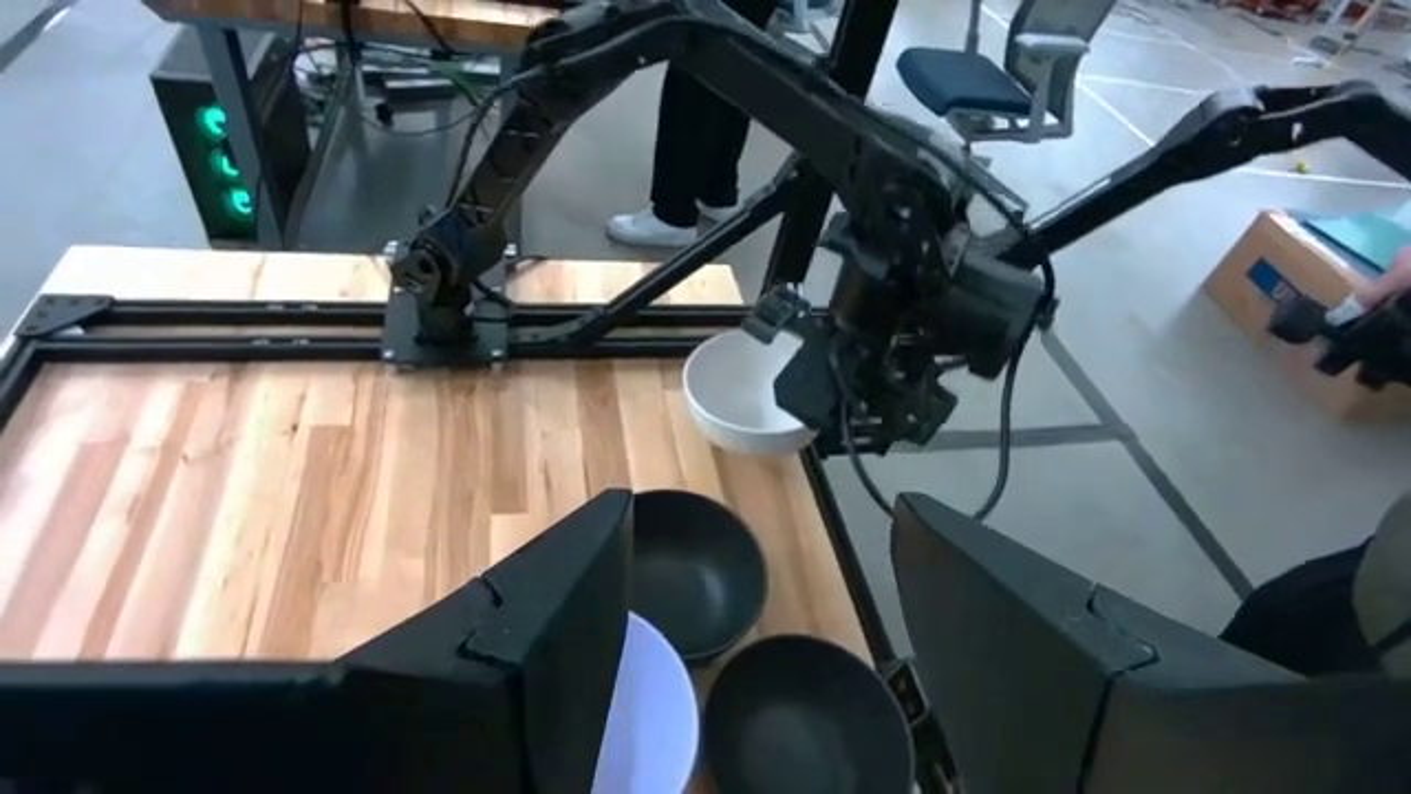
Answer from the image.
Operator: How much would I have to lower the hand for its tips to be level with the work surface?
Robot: 0.483 m.
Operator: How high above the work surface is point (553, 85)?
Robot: 0.338 m.
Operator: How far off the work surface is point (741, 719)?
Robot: 0.045 m.
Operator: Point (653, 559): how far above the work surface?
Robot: 0.028 m.
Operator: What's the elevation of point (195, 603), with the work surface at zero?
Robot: 0.000 m.
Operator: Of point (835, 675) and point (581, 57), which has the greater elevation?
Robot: Point (581, 57).
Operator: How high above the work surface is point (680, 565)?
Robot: 0.029 m.
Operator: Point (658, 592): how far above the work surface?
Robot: 0.026 m.
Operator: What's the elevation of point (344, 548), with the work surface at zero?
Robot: 0.000 m.
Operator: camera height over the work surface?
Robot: 0.572 m.
